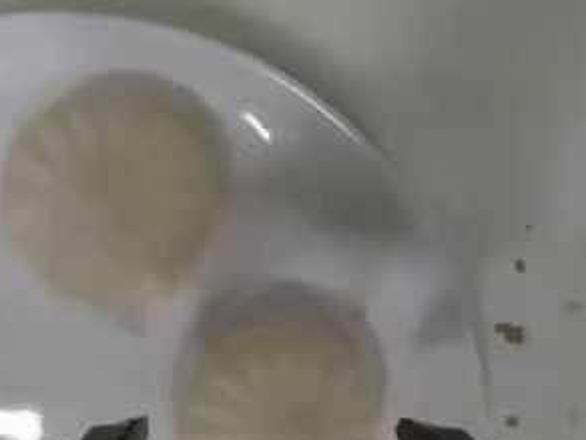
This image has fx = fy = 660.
The point at (x=179, y=59) and the back baozi at (x=275, y=392) sit about 0.13 m from each other.
Between the point at (x=265, y=167) and the point at (x=11, y=270), the distance is 0.11 m.
By my estimate, the back baozi at (x=275, y=392) is 0.26 m from the camera.
The distance between the lens and the point at (x=223, y=362) is 0.26 m.
In camera coordinates, the point at (x=179, y=59) has a depth of 0.25 m.
From the lens, the point at (x=265, y=167) is about 0.26 m away.
